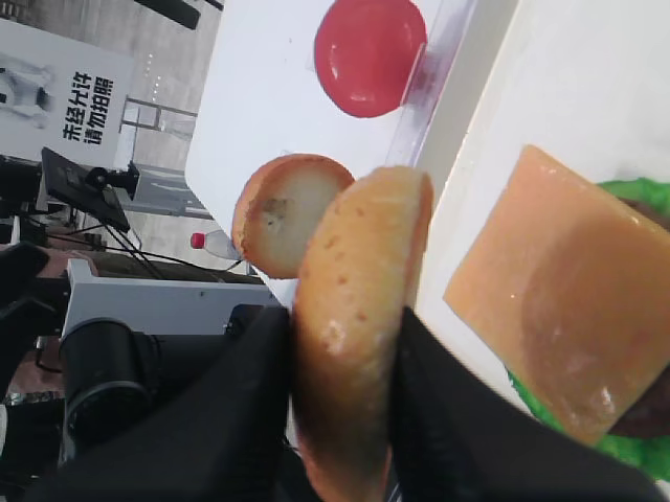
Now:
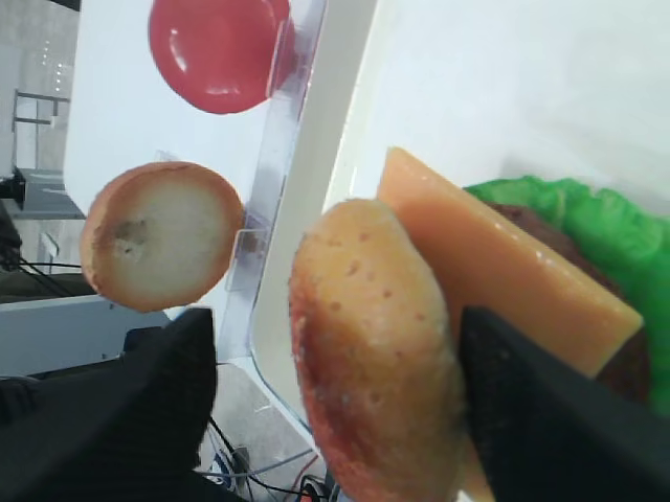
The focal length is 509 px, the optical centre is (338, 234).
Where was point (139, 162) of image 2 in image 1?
[261, 160]
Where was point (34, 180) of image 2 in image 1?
[144, 174]
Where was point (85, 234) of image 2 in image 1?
[240, 206]
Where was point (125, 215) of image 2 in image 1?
[273, 193]
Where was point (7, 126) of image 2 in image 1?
[117, 126]
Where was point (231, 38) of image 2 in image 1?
[379, 54]
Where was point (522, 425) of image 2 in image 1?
on the gripper
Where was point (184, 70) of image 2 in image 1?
[336, 78]
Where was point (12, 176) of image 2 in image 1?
[127, 169]
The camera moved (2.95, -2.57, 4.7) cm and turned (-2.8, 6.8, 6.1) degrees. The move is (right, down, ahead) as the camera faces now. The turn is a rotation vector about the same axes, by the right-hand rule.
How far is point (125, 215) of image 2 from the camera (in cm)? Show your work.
In image 1: (273, 193)
Lens distortion: small
With the camera's turn undone = (273, 193) rotated by (2.8, -6.8, -6.1) degrees = (204, 177)
Shift in x = 204 - 125 = 79 px
Pixels from centre = 204 - 338 = -134 px
Depth = (focal length * move right - pixels from centre * move ahead) / shift = (509 * 2.95 - (-134) * 4.7) / 79 = (1501.55 - (-629.8)) / 79 = 2131.35 / 79 = 27.0 cm
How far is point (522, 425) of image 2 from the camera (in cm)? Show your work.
In image 1: it moves with the camera, so can't triangulate
Depth: about 8.7 cm
